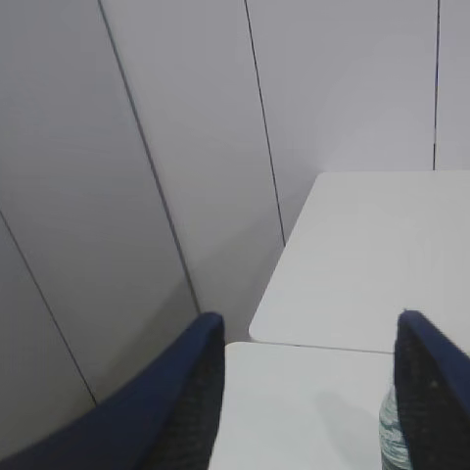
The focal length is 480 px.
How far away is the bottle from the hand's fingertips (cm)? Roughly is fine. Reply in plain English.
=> That's about 38 centimeters.
